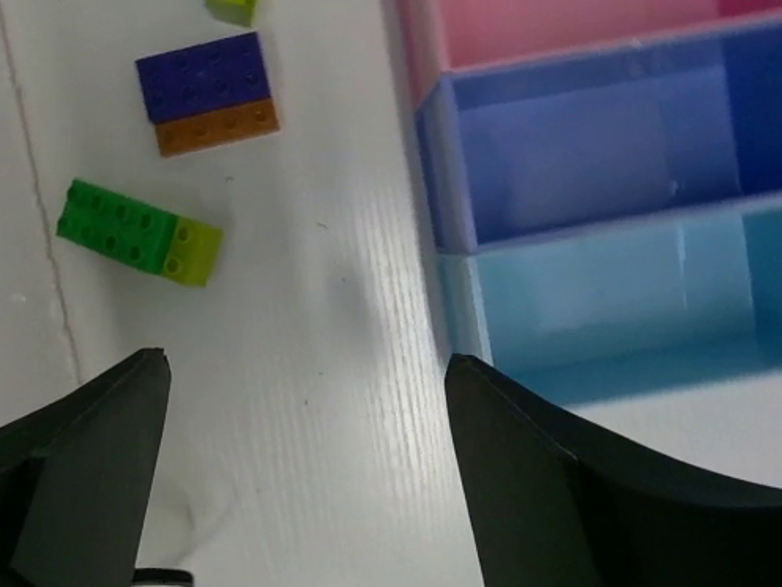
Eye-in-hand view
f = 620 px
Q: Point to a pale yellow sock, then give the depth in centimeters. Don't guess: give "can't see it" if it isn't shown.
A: can't see it
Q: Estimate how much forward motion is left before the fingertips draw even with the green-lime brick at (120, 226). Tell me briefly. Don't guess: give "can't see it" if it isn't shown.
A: 14.1 centimetres or so.
